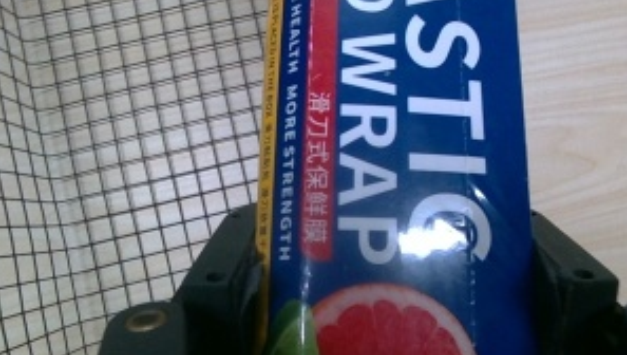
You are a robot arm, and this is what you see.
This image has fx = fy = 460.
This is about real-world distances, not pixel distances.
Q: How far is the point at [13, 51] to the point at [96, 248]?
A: Approximately 11.9 cm.
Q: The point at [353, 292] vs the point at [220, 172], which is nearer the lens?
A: The point at [353, 292].
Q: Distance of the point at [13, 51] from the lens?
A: Approximately 26.7 cm.
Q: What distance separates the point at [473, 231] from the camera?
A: Approximately 8.0 cm.
